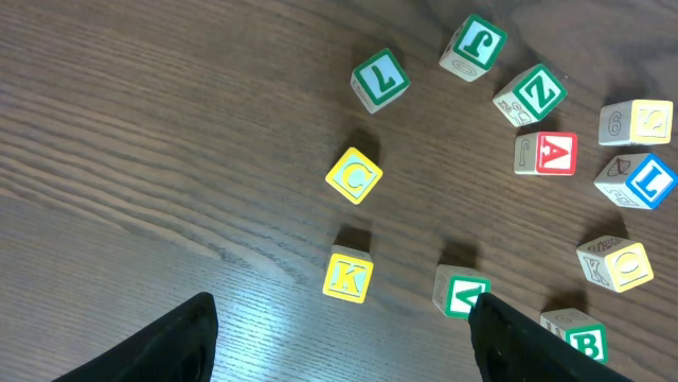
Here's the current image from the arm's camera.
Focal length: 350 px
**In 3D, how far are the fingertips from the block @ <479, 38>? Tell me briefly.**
The separation between the fingertips and the block @ <479, 38> measures 8.7in.

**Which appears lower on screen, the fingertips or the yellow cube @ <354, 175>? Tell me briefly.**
In the picture, the fingertips appear lower than the yellow cube @ <354, 175>.

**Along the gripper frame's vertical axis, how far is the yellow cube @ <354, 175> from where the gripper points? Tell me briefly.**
It's 0.9in down.

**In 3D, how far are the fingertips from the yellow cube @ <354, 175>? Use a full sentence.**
The separation between the fingertips and the yellow cube @ <354, 175> measures 5.9in.

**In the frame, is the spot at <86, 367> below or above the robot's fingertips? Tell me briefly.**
The spot at <86, 367> appears below the robot's fingertips in the frame.

